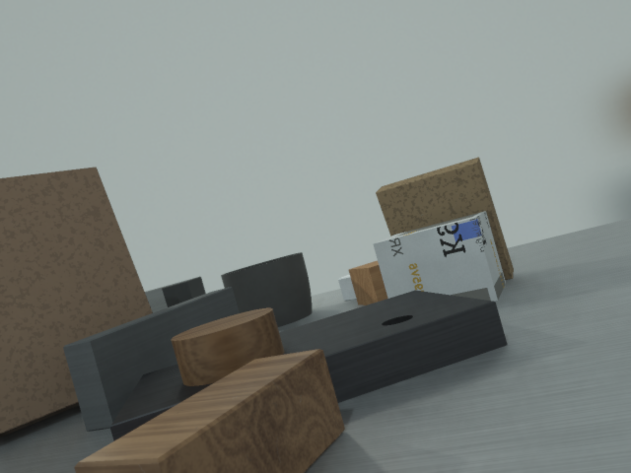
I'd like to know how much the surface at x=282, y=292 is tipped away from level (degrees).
~85°
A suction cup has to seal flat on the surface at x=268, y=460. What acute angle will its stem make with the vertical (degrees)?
~90°
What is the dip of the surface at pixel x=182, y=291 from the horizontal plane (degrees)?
~90°
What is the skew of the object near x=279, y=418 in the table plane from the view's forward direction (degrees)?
~29°
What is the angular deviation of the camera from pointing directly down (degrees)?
~90°
